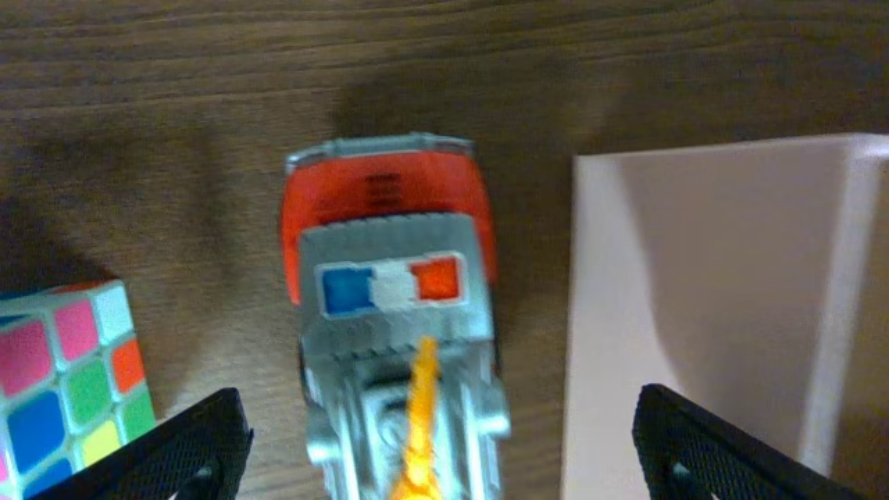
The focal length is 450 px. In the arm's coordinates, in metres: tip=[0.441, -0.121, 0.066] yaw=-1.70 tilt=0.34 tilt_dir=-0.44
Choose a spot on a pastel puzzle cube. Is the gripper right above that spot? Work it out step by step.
Pastel puzzle cube: at (75, 397)
Going straight down, the gripper lands at: (440, 395)
Gap right in the picture: about -0.101 m
Gap up in the picture: about -0.013 m
Picture right, in the arm's axes = (cos(yaw), sin(yaw)) = (cos(-1.70), sin(-1.70)) = (-0.129, -0.992)
Picture up, in the arm's axes = (-sin(yaw), cos(yaw)) = (0.992, -0.129)
Move = gap right * picture right + gap up * picture up = -0.101 * (-0.129, -0.992) + (-0.013) * (0.992, -0.129) = (0.000, 0.102) m
Target = tip + move = (0.441, -0.121) + (0.000, 0.102) = (0.441, -0.019) m
Length of the move = sqrt(0.000^2 + 0.102^2) = 0.102 m
Lined up (within 0.02 m)? 0.102 >= 0.02, so no
